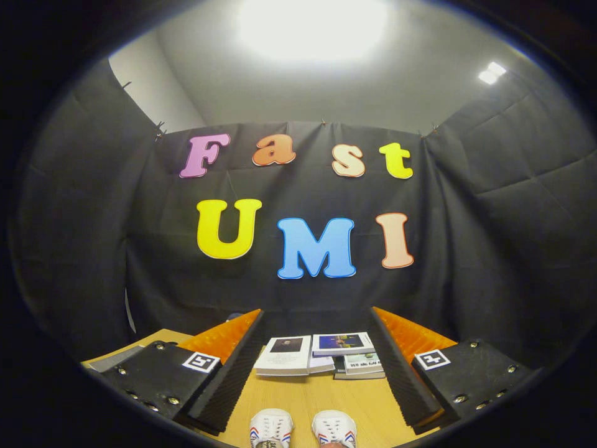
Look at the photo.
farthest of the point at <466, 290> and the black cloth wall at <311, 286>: the black cloth wall at <311, 286>
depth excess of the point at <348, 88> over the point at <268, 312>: 100.5 cm
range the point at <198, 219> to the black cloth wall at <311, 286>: 69.2 cm
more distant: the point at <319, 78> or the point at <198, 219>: the point at <319, 78>
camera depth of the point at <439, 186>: 88.8 cm
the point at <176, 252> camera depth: 91.8 cm
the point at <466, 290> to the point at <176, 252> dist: 137.6 cm
